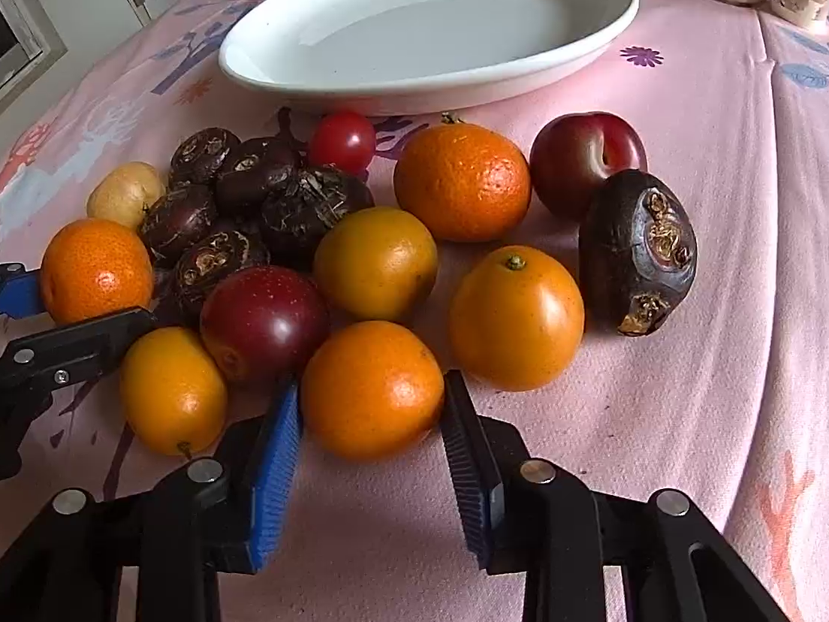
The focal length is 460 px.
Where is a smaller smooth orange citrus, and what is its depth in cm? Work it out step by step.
Location: (372, 390)
Edge pixels: (312, 432), (428, 348)
Size in the image = sqrt((428 - 312)^2 + (432 - 348)^2) = 143 px
Real size: about 3.5 cm
Depth = focal length * real size / size in the image = 460 * 3.5 / 143 = 11.3 cm
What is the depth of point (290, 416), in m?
0.103
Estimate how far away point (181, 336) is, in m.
0.134
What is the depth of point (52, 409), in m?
0.161
